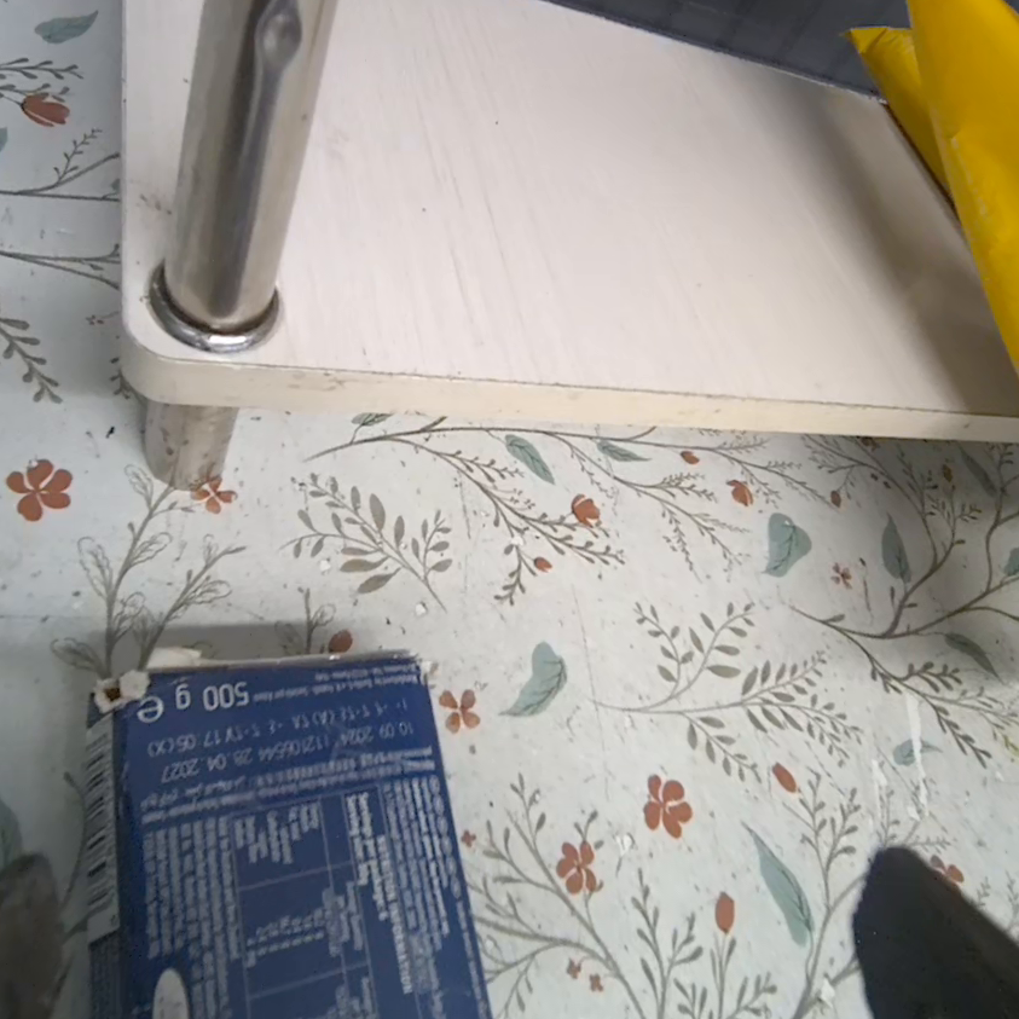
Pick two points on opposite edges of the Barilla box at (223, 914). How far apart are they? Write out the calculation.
Physical size ≈ 7.6 cm
Endpoints: (89, 920), (468, 904)
Size in the image = √((468 − 89)² + (920 − 904)²) = 379 px
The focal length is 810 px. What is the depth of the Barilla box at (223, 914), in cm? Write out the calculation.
Depth = focal length × physical size ÷ size in the image = 810 × 7.6 ÷ 379 = 16.2 cm
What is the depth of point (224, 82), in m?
0.146
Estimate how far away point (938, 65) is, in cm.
29.2
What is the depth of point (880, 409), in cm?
27.9
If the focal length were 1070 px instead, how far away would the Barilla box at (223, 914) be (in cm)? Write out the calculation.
Depth = focal length × physical size ÷ size in the image = 1070 × 7.6 ÷ 379 = 21.5 cm
